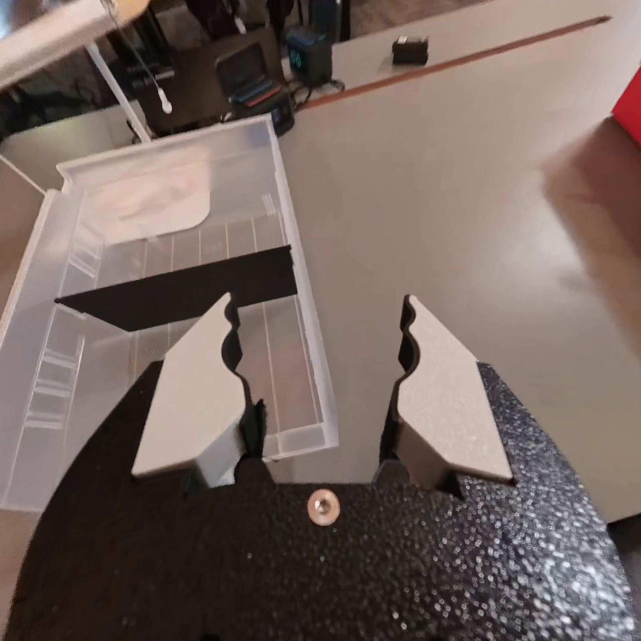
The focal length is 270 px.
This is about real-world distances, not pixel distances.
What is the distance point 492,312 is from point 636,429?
0.130 meters

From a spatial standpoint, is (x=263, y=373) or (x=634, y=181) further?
(x=634, y=181)

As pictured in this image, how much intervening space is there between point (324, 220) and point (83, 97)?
2.514 meters

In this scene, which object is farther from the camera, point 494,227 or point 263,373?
point 494,227

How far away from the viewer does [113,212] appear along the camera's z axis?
31.7cm

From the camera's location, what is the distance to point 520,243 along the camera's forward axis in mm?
286

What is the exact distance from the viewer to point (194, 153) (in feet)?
0.896

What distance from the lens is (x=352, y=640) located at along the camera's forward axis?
0.037 metres

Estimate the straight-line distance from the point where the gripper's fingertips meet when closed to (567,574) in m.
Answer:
0.128

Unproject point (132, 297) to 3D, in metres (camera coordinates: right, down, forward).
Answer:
(-0.163, -0.020, 0.233)

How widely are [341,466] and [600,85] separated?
1.989 ft

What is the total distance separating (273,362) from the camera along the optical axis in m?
0.260

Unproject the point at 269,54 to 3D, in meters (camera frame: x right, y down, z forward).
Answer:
(-0.086, -0.445, 0.451)

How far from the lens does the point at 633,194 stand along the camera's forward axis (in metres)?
0.296

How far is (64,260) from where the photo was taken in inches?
9.29

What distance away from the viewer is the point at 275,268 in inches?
9.22

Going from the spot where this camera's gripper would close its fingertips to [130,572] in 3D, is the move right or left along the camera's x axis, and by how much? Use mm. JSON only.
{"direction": "left", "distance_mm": 30}

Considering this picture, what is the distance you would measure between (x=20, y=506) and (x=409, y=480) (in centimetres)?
24.5

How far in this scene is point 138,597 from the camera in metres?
0.040

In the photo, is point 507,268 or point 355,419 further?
point 507,268

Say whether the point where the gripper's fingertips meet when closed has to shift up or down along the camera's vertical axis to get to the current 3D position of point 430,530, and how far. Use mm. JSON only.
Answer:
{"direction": "down", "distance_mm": 52}

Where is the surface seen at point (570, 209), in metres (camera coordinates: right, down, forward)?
(0.276, -0.122, 0.297)

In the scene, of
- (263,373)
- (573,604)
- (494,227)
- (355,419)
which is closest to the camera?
(573,604)

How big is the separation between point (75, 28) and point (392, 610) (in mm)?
429

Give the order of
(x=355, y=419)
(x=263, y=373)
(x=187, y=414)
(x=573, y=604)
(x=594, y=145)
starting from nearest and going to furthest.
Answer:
(x=573, y=604) < (x=187, y=414) < (x=355, y=419) < (x=263, y=373) < (x=594, y=145)

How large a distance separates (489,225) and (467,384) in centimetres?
29.2

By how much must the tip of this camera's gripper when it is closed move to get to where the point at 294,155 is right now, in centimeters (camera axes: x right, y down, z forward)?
(-3.8, -22.3, 23.6)
